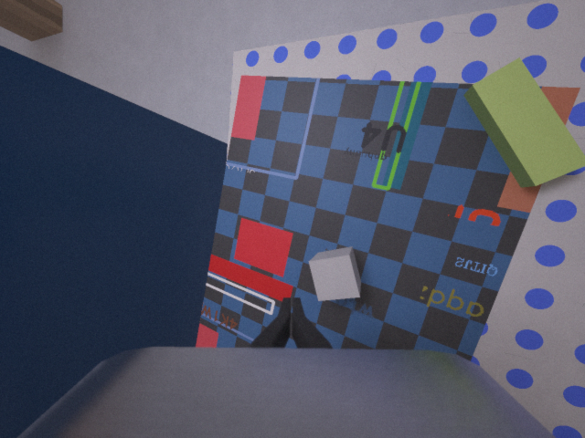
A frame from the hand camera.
Of pixel 153,231 and the block at pixel 524,126, which is a longer way from the camera?
Answer: Pixel 153,231.
I want the one farther from the camera, pixel 290,154 or the cube at pixel 335,275.
Answer: Pixel 290,154.
Nearer to camera: pixel 254,189, or pixel 98,243?
Answer: Pixel 254,189.
What distance separates pixel 274,234 from the camera (centimetres)?
Answer: ~24.0 centimetres.
How far into the scene is pixel 390,88, counting from the camera (centimetres)?
Answer: ~18.9 centimetres.
How far away from the viewer does pixel 554,214 sit (centimetres)?
Answer: ~15.7 centimetres.
